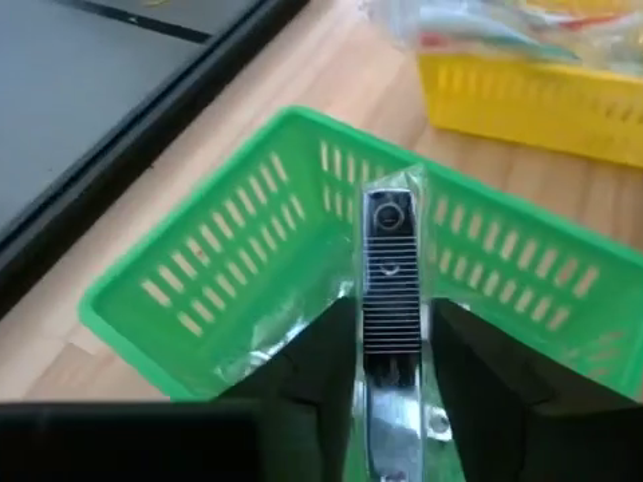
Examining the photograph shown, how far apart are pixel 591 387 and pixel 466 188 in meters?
0.10

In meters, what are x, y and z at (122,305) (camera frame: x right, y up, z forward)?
(-0.068, -0.022, 0.154)

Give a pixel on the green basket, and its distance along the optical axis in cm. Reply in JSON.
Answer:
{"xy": [233, 288], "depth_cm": 18.8}

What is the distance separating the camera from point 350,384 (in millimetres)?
90

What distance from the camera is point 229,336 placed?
179mm

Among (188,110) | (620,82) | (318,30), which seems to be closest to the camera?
(620,82)

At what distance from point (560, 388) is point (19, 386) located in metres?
0.20

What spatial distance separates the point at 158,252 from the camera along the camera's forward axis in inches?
6.23

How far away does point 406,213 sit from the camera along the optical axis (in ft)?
0.34

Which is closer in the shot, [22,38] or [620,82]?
[620,82]

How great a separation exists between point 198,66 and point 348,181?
150 mm

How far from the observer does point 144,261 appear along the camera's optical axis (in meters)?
0.15

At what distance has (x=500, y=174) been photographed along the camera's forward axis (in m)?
0.21

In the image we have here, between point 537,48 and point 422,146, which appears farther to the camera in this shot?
point 422,146

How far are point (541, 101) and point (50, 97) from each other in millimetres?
2007

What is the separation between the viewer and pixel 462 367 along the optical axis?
0.08 meters

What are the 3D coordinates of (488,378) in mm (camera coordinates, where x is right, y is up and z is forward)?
(27, -22, 67)

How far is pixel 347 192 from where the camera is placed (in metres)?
0.19
